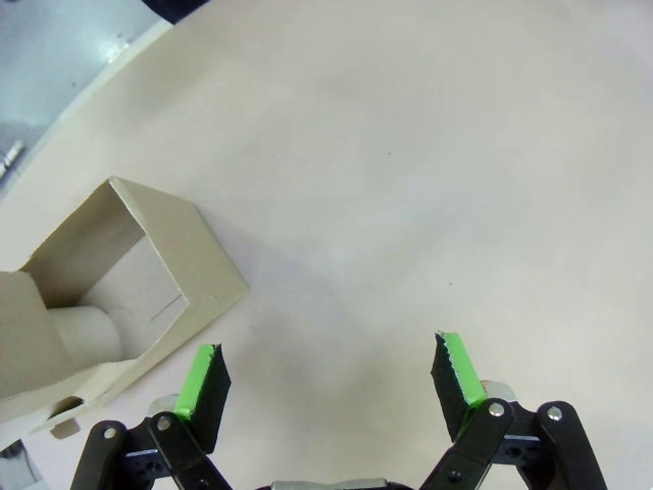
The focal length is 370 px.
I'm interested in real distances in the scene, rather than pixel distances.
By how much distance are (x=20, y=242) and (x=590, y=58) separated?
0.56m

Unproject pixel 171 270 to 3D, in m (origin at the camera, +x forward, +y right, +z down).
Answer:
(0.167, -0.074, 0.009)

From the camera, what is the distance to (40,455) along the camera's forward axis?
27.2 centimetres

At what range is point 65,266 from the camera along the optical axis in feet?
0.69

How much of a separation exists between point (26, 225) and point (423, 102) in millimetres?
388

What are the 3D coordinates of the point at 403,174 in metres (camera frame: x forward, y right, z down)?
(0.240, 0.051, -0.051)

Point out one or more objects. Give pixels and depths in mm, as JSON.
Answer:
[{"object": "bare table", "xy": [429, 153], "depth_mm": 239}]

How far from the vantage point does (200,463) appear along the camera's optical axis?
0.08 metres

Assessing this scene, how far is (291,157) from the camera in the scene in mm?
253

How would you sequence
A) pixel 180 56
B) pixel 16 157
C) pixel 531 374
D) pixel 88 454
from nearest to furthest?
pixel 88 454
pixel 531 374
pixel 180 56
pixel 16 157

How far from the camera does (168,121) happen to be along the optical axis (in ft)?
0.89

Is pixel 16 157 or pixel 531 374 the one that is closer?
pixel 531 374

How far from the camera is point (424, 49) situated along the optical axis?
0.24 metres

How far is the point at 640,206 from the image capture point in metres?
0.21

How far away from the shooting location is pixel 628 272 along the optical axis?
0.21 meters

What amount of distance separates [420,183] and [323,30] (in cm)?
14.5

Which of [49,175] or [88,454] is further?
[49,175]

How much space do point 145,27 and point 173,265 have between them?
68.53 inches
